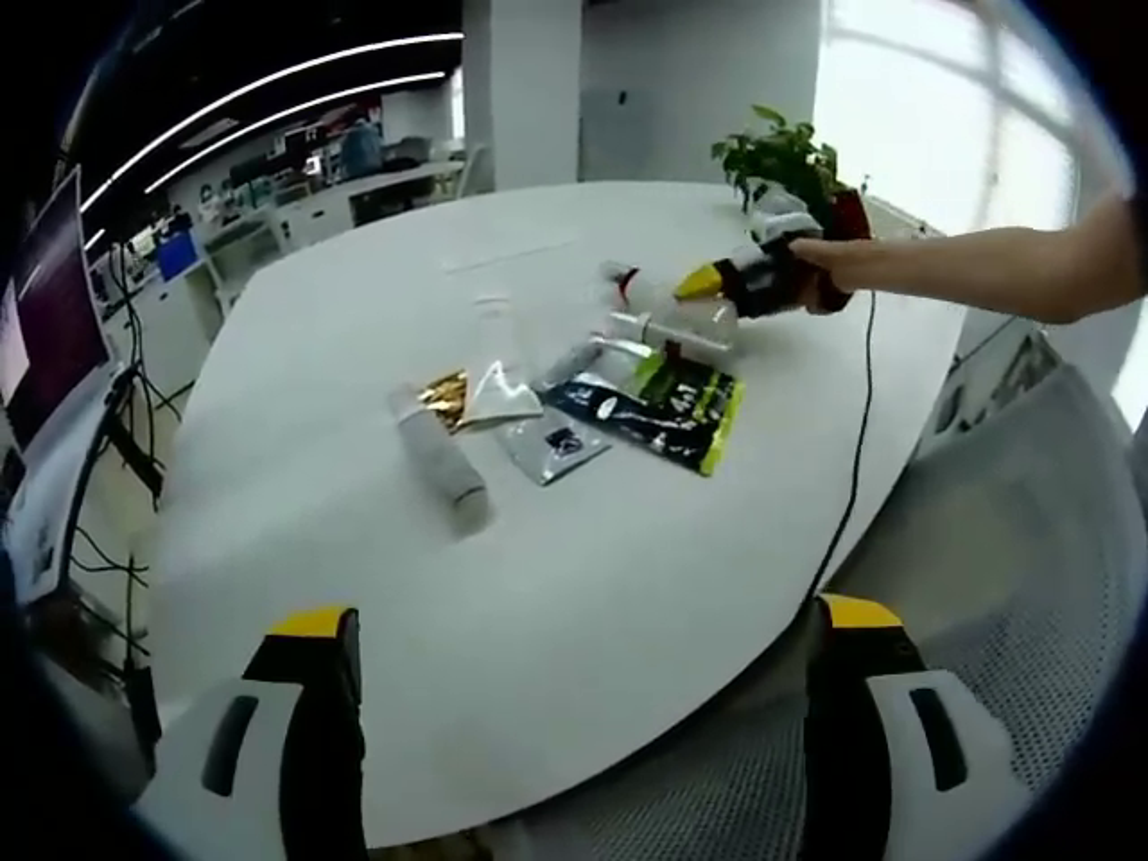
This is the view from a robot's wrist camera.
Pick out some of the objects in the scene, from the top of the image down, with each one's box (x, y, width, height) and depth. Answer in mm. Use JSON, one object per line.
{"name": "green potted plant", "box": [710, 104, 160, 135], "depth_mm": 663}
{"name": "gray mesh chair", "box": [456, 144, 37, 55], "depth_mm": 1492}
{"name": "black green snack bag", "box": [544, 353, 200, 124], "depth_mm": 300}
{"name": "white plastic bottle", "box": [389, 386, 101, 147], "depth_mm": 230}
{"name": "silver foil packet", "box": [497, 407, 115, 79], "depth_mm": 271}

